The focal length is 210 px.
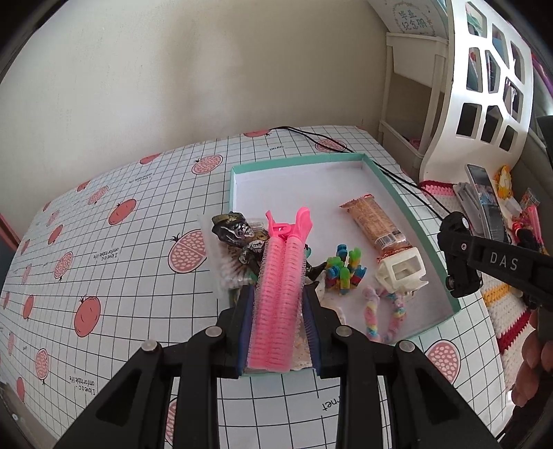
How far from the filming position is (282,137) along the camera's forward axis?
444mm

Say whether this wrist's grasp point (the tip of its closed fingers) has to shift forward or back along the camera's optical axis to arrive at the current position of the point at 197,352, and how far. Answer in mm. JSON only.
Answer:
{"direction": "back", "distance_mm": 66}

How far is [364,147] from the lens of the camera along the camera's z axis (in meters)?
0.40

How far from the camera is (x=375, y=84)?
1.376 ft

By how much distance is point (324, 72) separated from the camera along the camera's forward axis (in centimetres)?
40.7

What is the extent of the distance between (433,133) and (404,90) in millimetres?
212

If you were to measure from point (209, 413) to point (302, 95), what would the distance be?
1.954ft

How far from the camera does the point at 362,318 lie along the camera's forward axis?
19.2cm

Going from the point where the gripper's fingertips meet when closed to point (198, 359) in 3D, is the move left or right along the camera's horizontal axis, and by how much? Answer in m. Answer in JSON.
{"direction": "left", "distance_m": 0.026}

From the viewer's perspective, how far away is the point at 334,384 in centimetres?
15.6

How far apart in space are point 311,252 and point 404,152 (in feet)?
1.30

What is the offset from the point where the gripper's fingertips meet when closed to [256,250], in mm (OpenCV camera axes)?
(-15, -25, 40)

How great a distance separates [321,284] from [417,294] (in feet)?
0.40

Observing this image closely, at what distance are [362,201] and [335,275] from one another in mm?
127

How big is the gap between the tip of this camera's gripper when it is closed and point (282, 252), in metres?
0.03

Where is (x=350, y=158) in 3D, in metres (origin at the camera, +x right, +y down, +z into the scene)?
(0.128, -0.138, 0.334)

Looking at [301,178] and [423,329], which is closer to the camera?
[423,329]

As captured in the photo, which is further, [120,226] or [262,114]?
[262,114]

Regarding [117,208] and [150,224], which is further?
[117,208]

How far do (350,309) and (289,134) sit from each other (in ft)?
1.33

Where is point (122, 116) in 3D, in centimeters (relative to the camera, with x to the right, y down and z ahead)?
(-43.2, -34.3, 40.8)

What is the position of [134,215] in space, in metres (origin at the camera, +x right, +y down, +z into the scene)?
(-0.259, -0.043, 0.327)

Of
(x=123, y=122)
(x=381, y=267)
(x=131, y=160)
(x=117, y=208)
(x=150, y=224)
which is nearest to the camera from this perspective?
(x=381, y=267)

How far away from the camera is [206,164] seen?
1.309ft

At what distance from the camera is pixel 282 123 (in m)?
0.52

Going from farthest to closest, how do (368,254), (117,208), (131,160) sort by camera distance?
(131,160) > (117,208) > (368,254)

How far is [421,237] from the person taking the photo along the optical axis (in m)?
0.22
